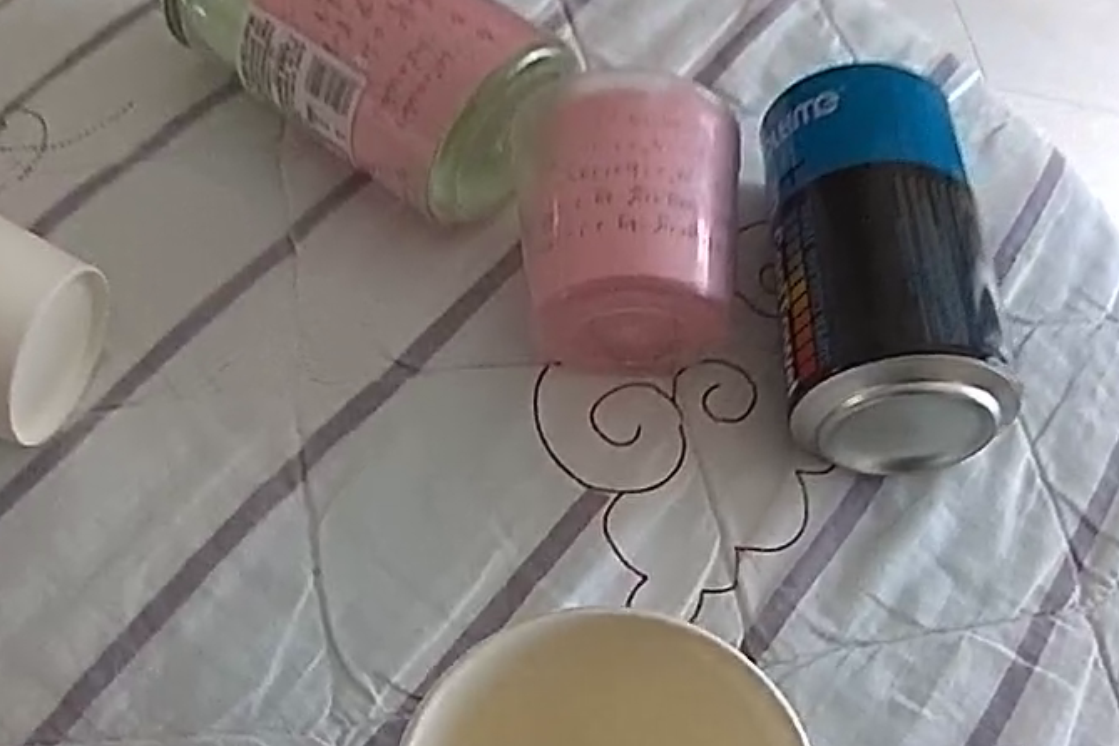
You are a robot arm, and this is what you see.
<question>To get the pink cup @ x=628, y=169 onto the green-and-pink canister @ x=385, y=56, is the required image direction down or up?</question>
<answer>up</answer>
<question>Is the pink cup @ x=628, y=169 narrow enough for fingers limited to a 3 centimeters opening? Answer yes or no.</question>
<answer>no</answer>
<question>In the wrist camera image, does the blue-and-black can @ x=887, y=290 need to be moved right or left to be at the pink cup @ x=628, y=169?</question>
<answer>left</answer>
